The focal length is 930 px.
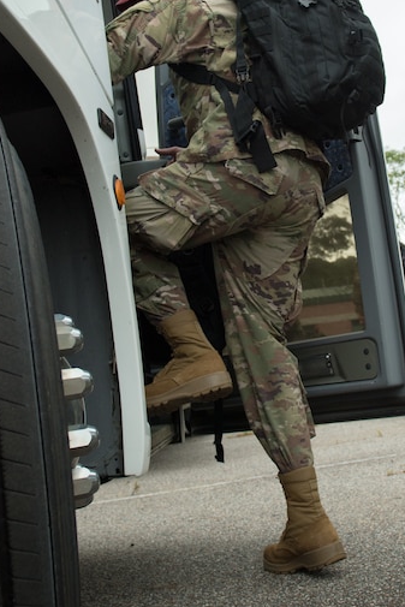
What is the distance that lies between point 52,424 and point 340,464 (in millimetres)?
4004

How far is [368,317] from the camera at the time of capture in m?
2.75

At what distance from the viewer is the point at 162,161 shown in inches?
107

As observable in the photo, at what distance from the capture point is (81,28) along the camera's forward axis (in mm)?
1877

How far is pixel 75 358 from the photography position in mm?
2126

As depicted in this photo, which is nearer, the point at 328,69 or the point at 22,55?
the point at 22,55

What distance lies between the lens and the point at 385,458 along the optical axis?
5.03 meters

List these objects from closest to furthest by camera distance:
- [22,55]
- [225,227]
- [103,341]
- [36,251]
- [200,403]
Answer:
[36,251] < [22,55] < [103,341] < [225,227] < [200,403]

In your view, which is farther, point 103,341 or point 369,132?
point 369,132

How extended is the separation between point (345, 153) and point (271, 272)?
0.51 m

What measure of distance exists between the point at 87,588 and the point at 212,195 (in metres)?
1.14

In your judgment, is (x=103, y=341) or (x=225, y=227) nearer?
(x=103, y=341)

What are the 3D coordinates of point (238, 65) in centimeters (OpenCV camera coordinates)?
(10, -64, 248)

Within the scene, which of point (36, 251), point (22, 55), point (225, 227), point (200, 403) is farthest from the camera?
point (200, 403)

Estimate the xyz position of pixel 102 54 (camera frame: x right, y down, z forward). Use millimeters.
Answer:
(-231, -575, 2136)

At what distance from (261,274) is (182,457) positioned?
13.4 feet

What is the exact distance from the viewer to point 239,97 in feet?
8.04

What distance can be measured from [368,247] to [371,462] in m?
2.43

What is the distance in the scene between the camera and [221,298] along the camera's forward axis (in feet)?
8.70

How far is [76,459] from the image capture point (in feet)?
4.61

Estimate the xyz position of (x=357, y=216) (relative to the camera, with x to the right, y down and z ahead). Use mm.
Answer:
(470, -262, 2798)

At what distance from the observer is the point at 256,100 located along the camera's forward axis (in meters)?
2.46

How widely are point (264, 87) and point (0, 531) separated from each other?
161cm
